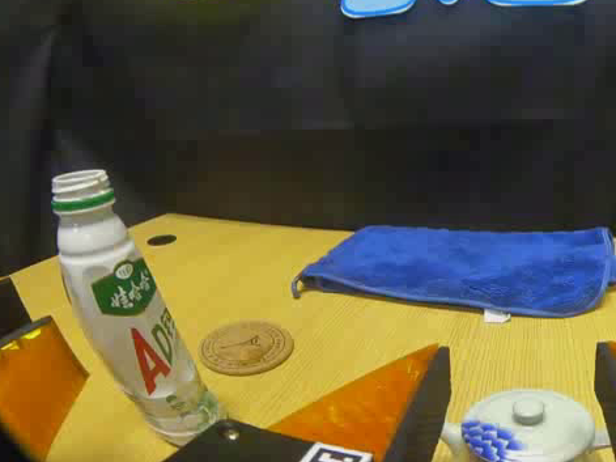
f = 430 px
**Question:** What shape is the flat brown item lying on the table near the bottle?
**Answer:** It is round, like a disc.

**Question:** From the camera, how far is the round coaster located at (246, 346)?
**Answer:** 0.387 m

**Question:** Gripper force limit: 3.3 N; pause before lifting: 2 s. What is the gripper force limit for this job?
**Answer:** The gripper force limit is 3.3 N.

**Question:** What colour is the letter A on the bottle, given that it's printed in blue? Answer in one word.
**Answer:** Red

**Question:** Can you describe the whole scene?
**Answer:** A wooden table stands in front of a dark backdrop, with a white bottle, a flat wooden disc, a folded cloth and a small lidded teapot on it. Black and orange gripper parts show along the lower edge of the view.

